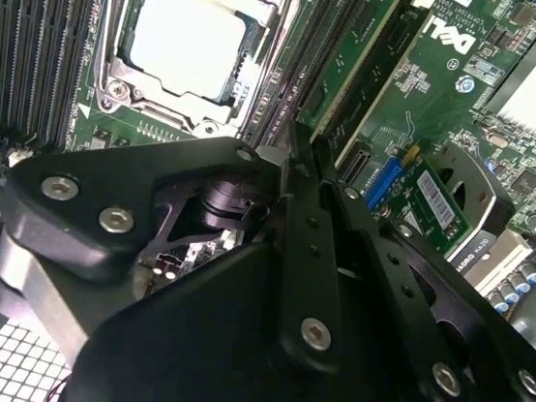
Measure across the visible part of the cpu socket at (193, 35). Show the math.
True span ≈ 7.8 cm
Opposite edges: (103, 24), (280, 47)
Span in pixels = sqrt((280 - 103)^2 + (47 - 24)^2) = 178 px
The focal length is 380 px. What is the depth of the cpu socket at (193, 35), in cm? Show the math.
Depth = focal length * true span / span in pixels = 380 * 7.8 / 178 = 16.7 cm
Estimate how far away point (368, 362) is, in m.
0.069
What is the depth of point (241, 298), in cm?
7.1
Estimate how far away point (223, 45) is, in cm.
16.6
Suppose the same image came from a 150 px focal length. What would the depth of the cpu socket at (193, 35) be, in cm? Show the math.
Depth = focal length * true span / span in pixels = 150 * 7.8 / 178 = 6.6 cm
